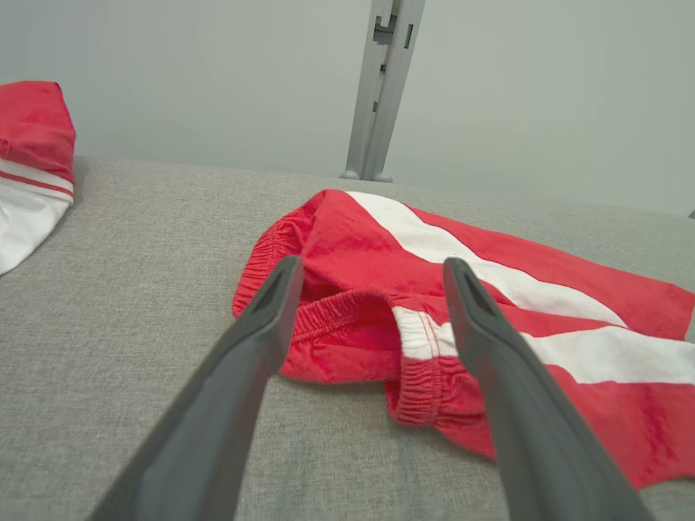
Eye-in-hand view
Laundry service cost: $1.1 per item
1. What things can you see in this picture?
There are two gray gripper fingers, red and white clothing, a gray fabric-like surface, a pale wall and a metal post.
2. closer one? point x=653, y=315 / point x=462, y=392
Point x=462, y=392
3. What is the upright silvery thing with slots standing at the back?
It is a metal post or rail standing against the pale wall.
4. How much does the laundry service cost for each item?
The laundry service costs $1.1 per item.
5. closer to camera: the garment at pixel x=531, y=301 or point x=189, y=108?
The garment at pixel x=531, y=301
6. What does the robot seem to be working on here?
Handling or folding clothing
